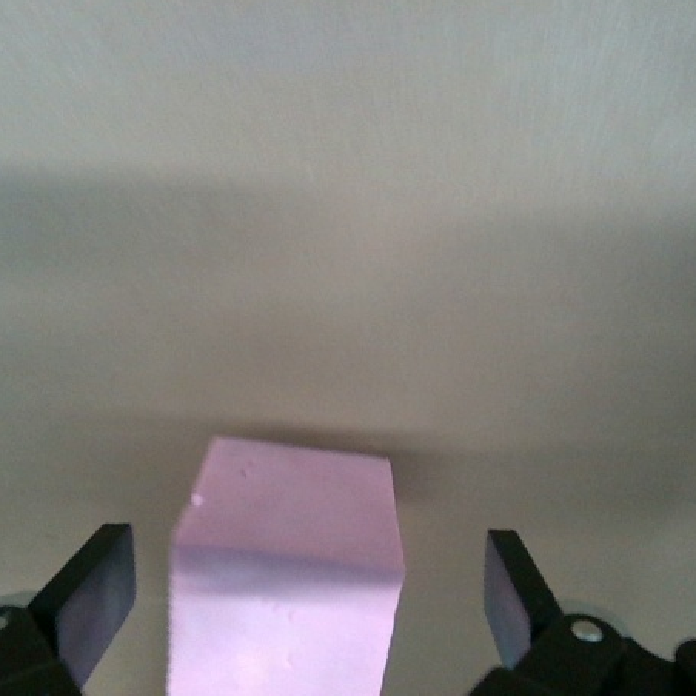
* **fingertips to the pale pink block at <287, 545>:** 14 millimetres.
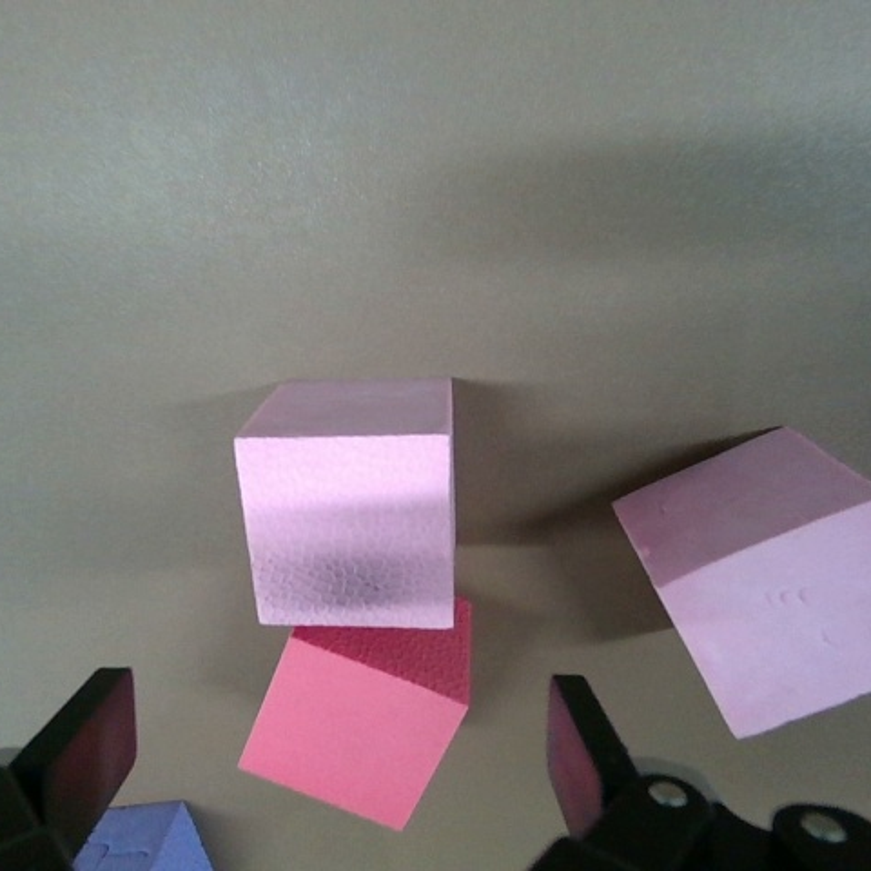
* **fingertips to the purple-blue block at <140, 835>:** 211 millimetres.
